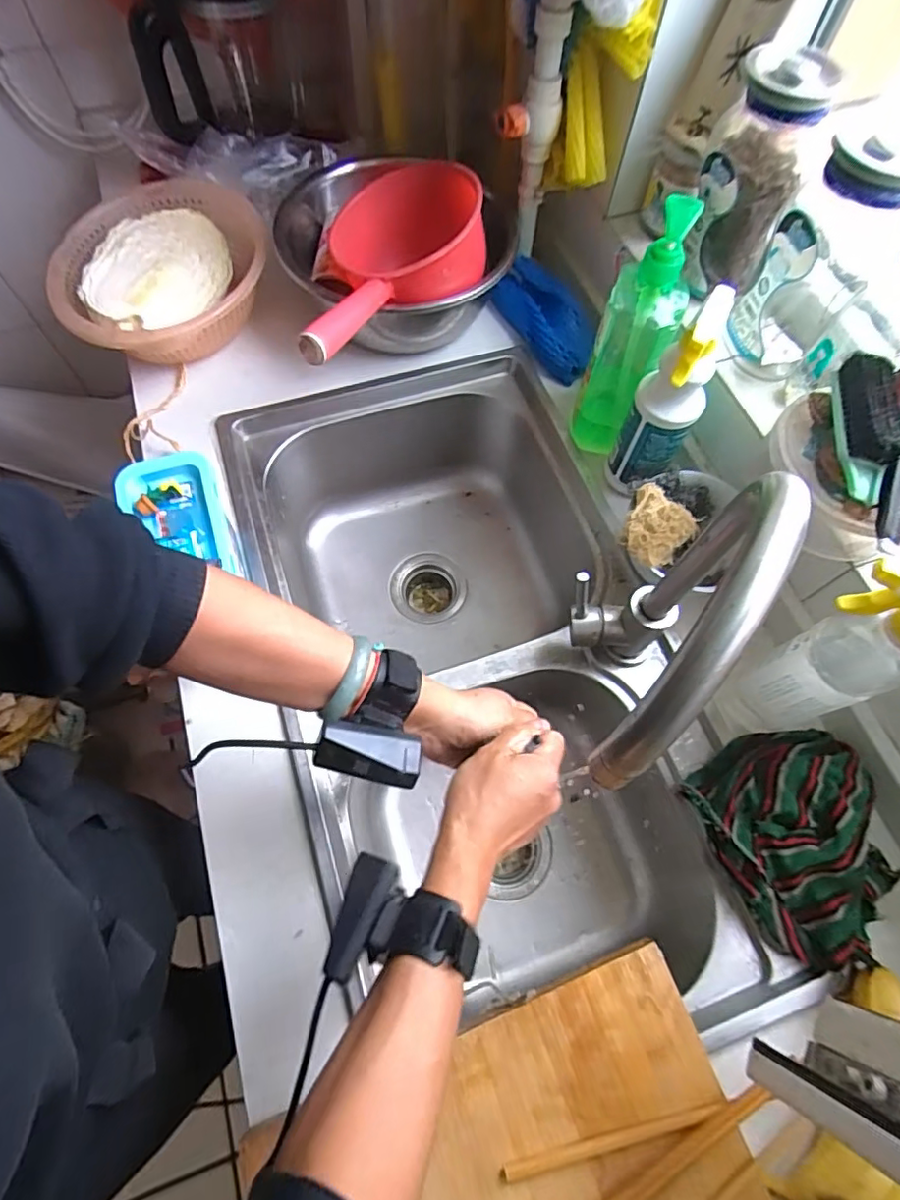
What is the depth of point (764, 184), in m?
0.50
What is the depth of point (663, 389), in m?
0.52
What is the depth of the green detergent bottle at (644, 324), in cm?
57.1
